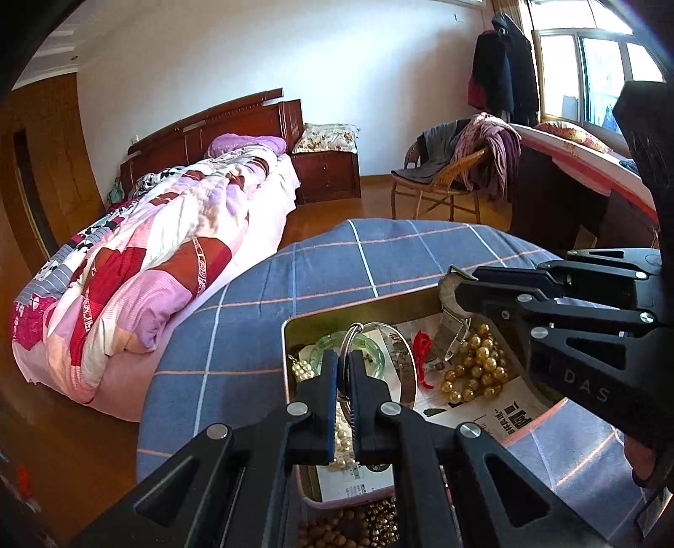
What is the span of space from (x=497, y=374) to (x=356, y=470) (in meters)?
0.126

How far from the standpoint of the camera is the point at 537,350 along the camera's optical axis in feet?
0.226

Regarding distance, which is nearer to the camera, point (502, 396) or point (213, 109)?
point (502, 396)

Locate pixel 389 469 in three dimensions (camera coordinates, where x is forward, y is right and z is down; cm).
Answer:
(14.5, 3.4, 12.3)

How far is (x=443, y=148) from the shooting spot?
47.43 inches

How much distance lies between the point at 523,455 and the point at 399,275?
9.32 inches

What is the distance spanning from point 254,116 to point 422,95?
1.520 meters

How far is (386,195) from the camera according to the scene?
82.43 inches

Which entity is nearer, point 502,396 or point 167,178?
point 502,396

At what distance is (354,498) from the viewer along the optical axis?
10.2 centimetres

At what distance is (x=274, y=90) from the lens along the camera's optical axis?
1.670 m

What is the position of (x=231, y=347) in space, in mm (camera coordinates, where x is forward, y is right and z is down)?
(240, -108, 57)

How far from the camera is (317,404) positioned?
3.22 inches

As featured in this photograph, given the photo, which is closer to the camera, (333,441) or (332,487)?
(333,441)

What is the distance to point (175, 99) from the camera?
63.40 inches

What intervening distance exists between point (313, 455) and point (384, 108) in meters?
2.532

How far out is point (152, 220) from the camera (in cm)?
65.8

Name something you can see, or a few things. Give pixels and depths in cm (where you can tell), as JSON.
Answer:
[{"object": "gold tin box", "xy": [362, 311], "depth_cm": 22.2}, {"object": "wicker chair", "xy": [442, 181], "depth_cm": 100.5}, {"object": "silver mesh watch band", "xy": [453, 324]}, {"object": "bed", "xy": [168, 235], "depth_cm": 65.5}, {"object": "green bangle", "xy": [374, 358]}, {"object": "thin silver hoop bangle", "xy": [404, 350]}]
